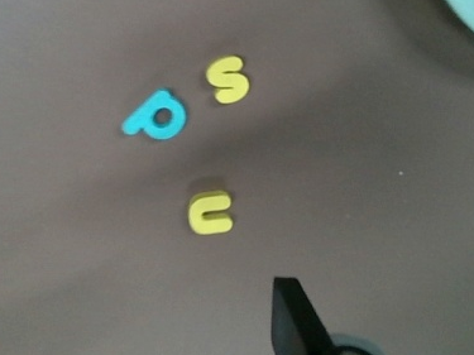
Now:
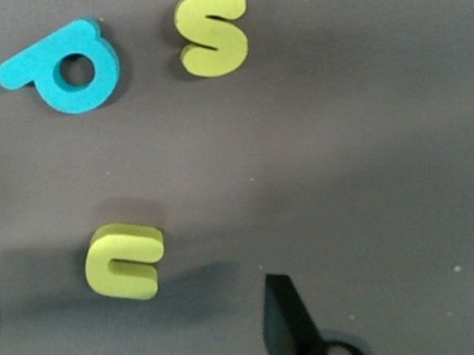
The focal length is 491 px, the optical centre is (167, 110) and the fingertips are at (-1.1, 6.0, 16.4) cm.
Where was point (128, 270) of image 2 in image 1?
[213, 217]
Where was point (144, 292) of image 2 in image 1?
[225, 226]
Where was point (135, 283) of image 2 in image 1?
[219, 223]
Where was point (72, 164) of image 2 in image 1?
[170, 166]
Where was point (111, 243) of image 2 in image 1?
[200, 203]
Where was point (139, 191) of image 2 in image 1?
[209, 172]
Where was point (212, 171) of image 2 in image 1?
[246, 151]
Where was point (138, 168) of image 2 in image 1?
[205, 159]
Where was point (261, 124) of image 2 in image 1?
[265, 120]
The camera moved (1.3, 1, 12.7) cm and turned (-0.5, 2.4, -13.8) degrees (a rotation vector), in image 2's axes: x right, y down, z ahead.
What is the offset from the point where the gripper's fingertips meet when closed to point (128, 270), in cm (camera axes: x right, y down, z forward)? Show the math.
Match in image 1: (213, 217)
Lens distortion: small
With the camera's turn undone = (213, 217) rotated by (0.5, -2.4, 13.8) degrees = (166, 218)
Disparity in y = 218 - 270 = -52 px
Pixels from centre = 218 - 110 = 108 px
Depth = (focal length · move down - pixels from centre · move ahead) / disparity = (491 · 1 - 108 · 12.7) / (-52) = (491 - 1371.6) / (-52) = -880.6 / (-52) = 16.9 cm
Right of the camera = (x - centre x) · depth / focal length = (128 - 167) · 16.9 / 491 = -1.3 cm
Down from the camera = (y - centre y) · depth / focal length = (270 - 110) · 16.9 / 491 = 5.5 cm
From the fingertips = (right, down, depth) - fingertips = (-1.3, 5.5, 16.9) - (-1.1, 6.0, 16.4) = (-0.2, -0.5, 0.5) cm
Between the fingers? maybe
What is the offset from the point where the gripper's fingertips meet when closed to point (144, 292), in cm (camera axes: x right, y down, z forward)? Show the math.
Match in image 1: (225, 226)
Lens distortion: small
With the camera's turn undone = (225, 226) rotated by (0.5, -2.4, 13.8) degrees = (176, 229)
Disparity in y = 229 - 292 = -63 px
Pixels from centre = 229 - 110 = 119 px
Depth = (focal length · move down - pixels from centre · move ahead) / disparity = (491 · 1 - 119 · 12.7) / (-63) = (491 - 1511.3) / (-63) = -1020.3 / (-63) = 16.2 cm
Right of the camera = (x - centre x) · depth / focal length = (144 - 167) · 16.2 / 491 = -0.8 cm
Down from the camera = (y - centre y) · depth / focal length = (292 - 110) · 16.2 / 491 = 6.0 cm
From the fingertips = (right, down, depth) - fingertips = (-0.8, 6.0, 16.2) - (-1.1, 6.0, 16.4) = (0.3, 0.0, -0.2) cm
Between the fingers? yes
